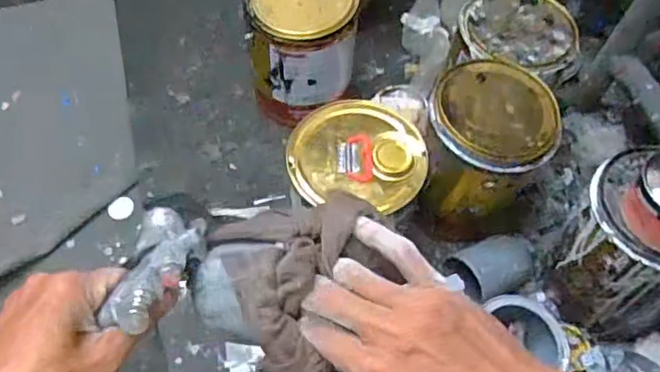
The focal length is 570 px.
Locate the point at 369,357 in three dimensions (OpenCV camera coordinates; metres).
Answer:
(0.021, 0.093, 0.313)

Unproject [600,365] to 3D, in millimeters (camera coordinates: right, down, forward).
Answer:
(354, 235, 774)

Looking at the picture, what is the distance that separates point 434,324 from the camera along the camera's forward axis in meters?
0.315

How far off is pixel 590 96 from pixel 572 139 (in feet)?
0.264

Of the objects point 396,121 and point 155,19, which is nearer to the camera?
point 396,121

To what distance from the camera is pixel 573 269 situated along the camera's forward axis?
29.63 inches

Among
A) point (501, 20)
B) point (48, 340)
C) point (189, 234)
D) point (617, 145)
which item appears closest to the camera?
point (48, 340)

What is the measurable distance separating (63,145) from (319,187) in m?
0.491

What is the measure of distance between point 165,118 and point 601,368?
741 millimetres

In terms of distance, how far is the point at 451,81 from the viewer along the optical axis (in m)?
0.732

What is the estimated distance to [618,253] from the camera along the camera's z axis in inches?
25.60

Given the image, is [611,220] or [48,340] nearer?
[48,340]

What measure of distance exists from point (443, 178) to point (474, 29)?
21.2cm

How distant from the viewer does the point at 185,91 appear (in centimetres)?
95.8

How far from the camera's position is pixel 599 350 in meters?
0.783

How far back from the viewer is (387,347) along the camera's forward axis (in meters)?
0.312

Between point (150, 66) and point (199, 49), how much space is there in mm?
92

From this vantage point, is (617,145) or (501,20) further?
(617,145)

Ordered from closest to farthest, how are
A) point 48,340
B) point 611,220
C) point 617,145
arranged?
point 48,340 < point 611,220 < point 617,145

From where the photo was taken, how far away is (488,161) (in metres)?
0.687

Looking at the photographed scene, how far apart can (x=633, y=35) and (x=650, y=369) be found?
0.465m

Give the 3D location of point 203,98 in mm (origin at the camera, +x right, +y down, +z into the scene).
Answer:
(-215, -149, 950)

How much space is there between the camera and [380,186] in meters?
0.656
